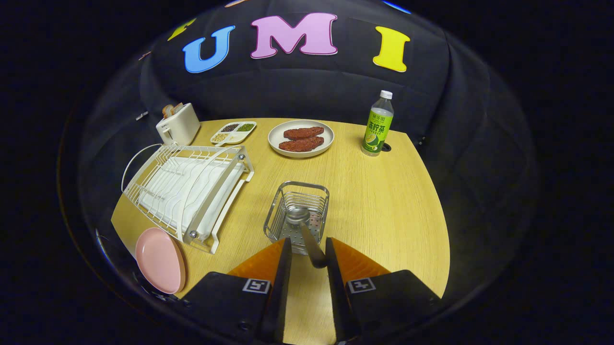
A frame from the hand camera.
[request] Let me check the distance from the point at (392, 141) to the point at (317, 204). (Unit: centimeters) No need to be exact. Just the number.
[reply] 41
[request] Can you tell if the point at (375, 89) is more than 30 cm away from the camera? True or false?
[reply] true
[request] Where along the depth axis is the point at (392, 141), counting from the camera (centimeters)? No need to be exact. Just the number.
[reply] 50
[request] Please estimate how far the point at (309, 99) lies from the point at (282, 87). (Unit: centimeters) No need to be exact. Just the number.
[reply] 13
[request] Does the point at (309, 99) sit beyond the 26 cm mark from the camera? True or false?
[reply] true
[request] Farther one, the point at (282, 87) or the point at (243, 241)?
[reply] point at (282, 87)
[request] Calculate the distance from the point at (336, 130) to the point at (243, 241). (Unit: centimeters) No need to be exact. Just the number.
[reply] 49
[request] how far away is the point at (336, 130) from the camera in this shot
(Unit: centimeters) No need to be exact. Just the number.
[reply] 53
